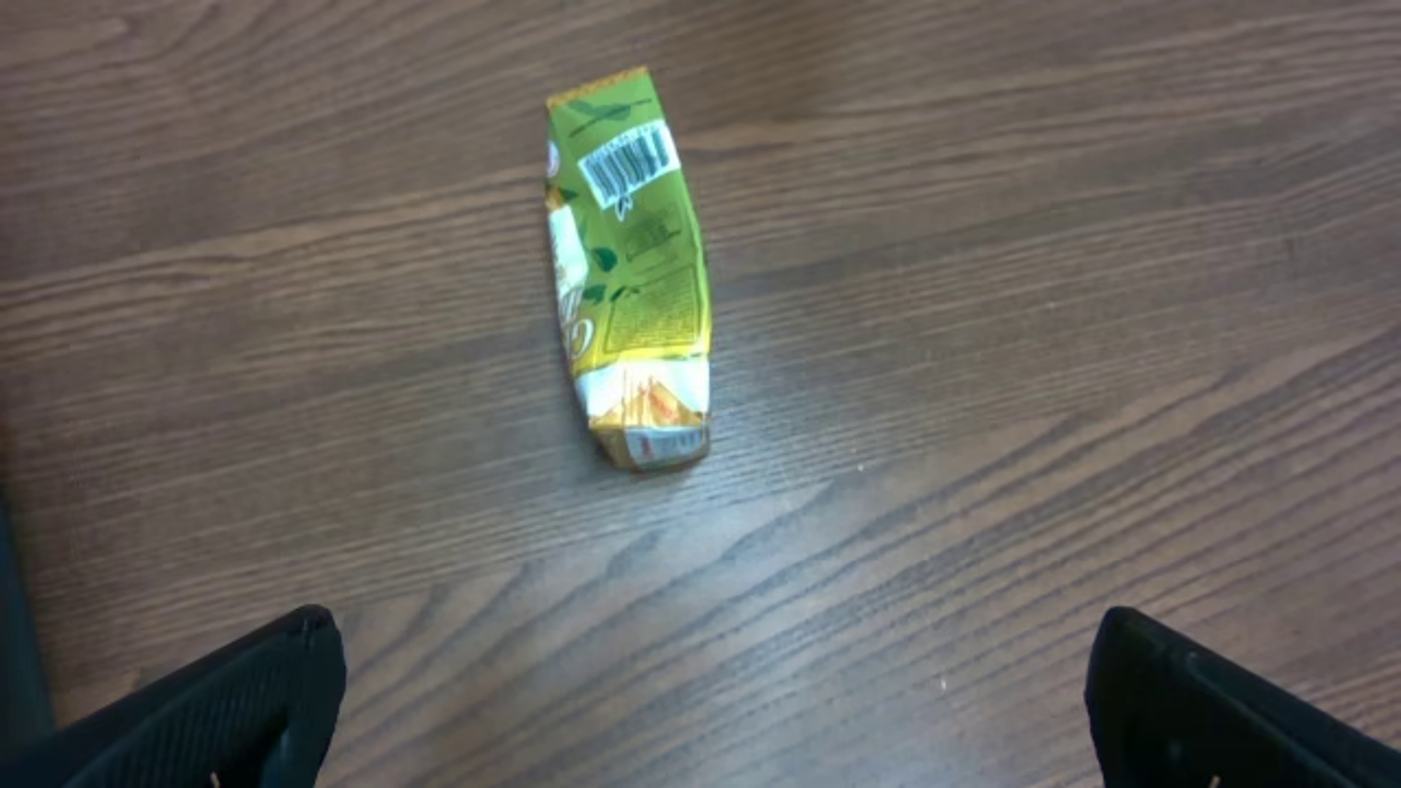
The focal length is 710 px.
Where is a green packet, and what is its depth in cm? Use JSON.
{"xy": [624, 230], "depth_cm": 23.9}
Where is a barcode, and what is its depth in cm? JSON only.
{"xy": [635, 156], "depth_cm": 23.9}
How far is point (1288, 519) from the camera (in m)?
0.28
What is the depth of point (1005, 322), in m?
0.30
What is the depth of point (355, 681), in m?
0.09
